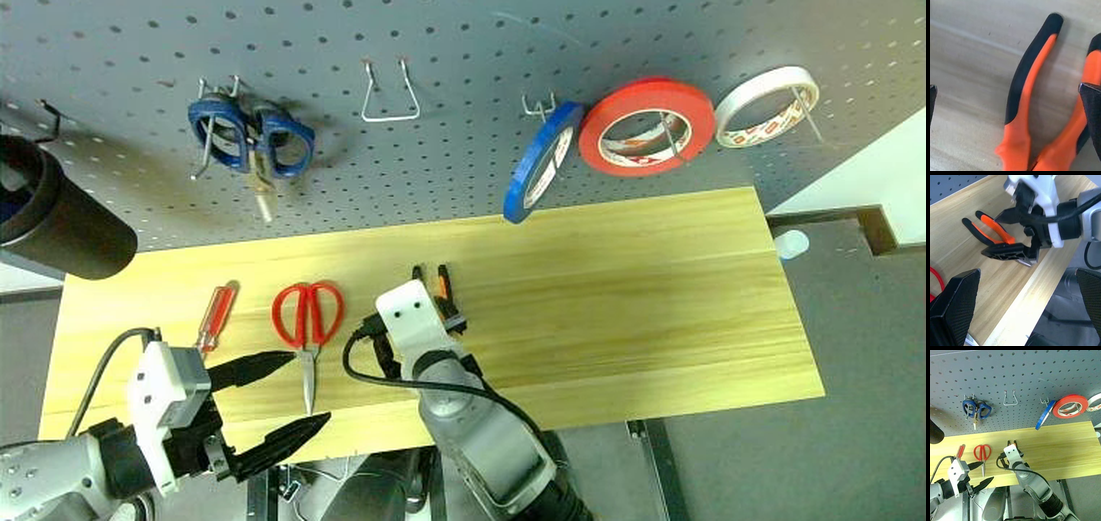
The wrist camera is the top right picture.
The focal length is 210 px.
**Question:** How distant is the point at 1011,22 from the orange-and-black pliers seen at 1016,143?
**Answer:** 8.9 cm.

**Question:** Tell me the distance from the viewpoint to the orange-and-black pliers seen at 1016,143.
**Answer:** 12.7 cm.

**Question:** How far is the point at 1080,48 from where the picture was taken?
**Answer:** 15.7 cm.

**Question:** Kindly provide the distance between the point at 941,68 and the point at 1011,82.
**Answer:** 5.3 cm.

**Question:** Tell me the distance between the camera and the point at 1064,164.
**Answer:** 12.5 cm.

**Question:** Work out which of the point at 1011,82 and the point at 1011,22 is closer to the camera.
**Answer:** The point at 1011,82.

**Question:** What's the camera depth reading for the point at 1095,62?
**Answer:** 14.2 cm.

